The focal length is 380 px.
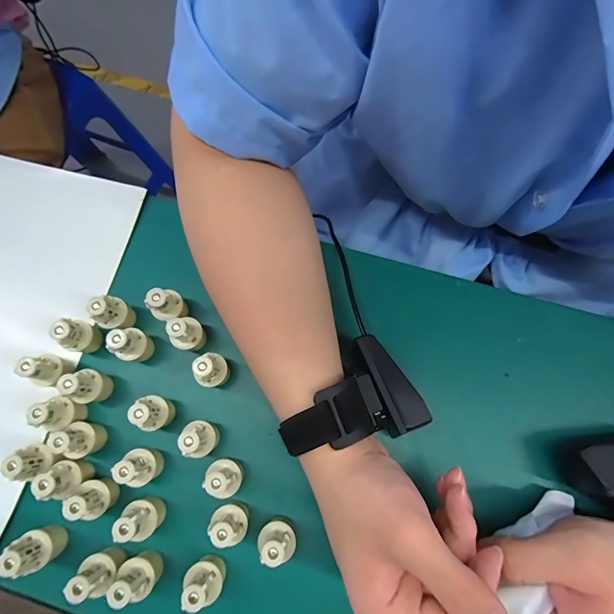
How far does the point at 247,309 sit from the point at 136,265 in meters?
0.14

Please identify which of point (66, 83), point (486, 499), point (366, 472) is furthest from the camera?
point (66, 83)

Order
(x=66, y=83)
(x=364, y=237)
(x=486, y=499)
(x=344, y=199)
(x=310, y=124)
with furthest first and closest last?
(x=66, y=83)
(x=344, y=199)
(x=364, y=237)
(x=486, y=499)
(x=310, y=124)

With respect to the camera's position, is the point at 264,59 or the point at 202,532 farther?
the point at 202,532

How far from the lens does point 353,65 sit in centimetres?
20.9

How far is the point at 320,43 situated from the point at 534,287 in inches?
11.16

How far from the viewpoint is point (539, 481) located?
275 millimetres

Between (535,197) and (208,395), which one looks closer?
(535,197)

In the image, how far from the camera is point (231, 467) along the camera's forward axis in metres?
0.26

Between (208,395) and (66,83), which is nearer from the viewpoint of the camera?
(208,395)

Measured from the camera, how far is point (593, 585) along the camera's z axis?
194 millimetres

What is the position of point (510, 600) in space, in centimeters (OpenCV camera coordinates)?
(10.7, 15.4, 20.2)

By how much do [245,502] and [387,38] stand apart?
0.952ft

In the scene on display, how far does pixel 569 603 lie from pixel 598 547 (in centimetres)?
3.2

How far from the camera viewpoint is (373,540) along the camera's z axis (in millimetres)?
189

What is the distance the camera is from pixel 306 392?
22.7cm

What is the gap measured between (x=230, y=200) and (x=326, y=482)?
18.4 centimetres

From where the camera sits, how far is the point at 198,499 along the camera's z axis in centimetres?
27.3

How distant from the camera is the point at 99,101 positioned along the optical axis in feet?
2.56

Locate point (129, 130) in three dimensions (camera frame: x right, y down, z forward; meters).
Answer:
(-0.401, -0.398, 0.866)

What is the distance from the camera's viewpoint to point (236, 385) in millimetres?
295

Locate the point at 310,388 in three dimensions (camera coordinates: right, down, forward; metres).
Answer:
(0.002, 0.049, 0.228)

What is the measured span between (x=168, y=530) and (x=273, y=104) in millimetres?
290
